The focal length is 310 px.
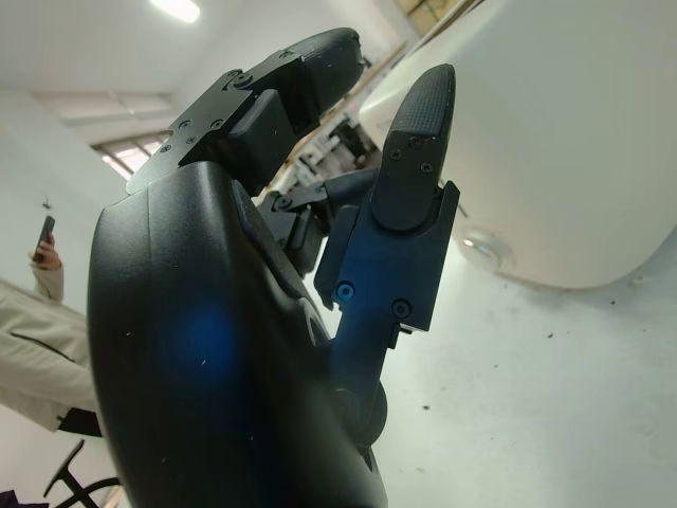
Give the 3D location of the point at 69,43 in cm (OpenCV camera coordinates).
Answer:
(-227.1, -175.4, 266.3)

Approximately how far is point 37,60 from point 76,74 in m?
0.427

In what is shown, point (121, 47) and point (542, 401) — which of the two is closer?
point (542, 401)

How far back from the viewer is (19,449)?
6.619ft

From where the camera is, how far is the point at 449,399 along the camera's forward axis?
20.2 centimetres

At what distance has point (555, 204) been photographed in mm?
156

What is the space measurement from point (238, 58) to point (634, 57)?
15.077 feet

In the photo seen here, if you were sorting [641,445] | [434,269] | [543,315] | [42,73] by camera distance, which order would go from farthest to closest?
[42,73]
[543,315]
[641,445]
[434,269]

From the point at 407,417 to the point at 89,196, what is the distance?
11.672 ft

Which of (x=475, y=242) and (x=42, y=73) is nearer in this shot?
(x=475, y=242)

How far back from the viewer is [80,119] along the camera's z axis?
10.553ft

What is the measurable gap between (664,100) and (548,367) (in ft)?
0.463

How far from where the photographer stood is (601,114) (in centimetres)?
13.6

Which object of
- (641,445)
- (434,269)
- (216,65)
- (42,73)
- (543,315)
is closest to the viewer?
(434,269)

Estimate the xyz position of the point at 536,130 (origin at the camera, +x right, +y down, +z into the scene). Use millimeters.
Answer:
(92, -51, 139)

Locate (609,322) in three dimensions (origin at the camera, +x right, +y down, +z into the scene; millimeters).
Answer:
(149, 41, 166)

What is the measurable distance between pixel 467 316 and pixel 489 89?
164 millimetres

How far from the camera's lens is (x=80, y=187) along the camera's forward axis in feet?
9.385

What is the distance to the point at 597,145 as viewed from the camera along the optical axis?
14.1 cm

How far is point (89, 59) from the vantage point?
116.88 inches

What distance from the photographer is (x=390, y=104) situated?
16.9 cm

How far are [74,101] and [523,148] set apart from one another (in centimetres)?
439.3

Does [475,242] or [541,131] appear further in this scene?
[475,242]
